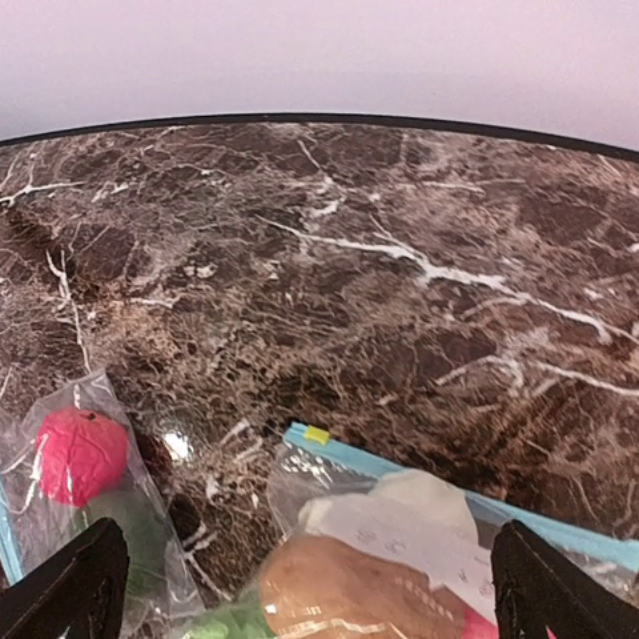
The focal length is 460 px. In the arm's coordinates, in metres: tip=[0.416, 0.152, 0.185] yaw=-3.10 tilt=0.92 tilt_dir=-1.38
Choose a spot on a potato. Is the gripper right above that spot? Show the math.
Potato: pixel (334, 593)
Going straight down, the gripper lands at: (352, 541)
Error right in the image: about -0.005 m
Error up in the image: about -0.019 m
Image right, in the arm's axes = (cos(yaw), sin(yaw)) = (cos(-3.10), sin(-3.10)) = (-0.999, -0.042)
Image up, in the arm's axes = (-sin(yaw), cos(yaw)) = (0.042, -0.999)
Move = error right * image right + error up * image up = -0.005 * (-0.999, -0.042) + (-0.019) * (0.042, -0.999) = (0.004, 0.019) m
Target = tip + move = (0.416, 0.152) + (0.004, 0.019) = (0.420, 0.171) m
Length of the move = sqrt(0.004^2 + 0.019^2) = 0.019 m
Lined up (within 0.02 m)? 0.019 < 0.02, so yes
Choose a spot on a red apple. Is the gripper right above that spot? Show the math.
Red apple: pixel (81, 455)
Going straight down, the gripper lands at: (352, 541)
Error right in the image: about -0.166 m
Error up in the image: about 0.042 m
Image right, in the arm's axes = (cos(yaw), sin(yaw)) = (cos(-3.10), sin(-3.10)) = (-0.999, -0.042)
Image up, in the arm's axes = (-sin(yaw), cos(yaw)) = (0.042, -0.999)
Move = error right * image right + error up * image up = -0.166 * (-0.999, -0.042) + 0.042 * (0.042, -0.999) = (0.168, -0.035) m
Target = tip + move = (0.416, 0.152) + (0.168, -0.035) = (0.584, 0.117) m
Length of the move = sqrt(0.168^2 + (-0.035)^2) = 0.172 m
Lined up (within 0.02 m)? 0.172 >= 0.02, so no
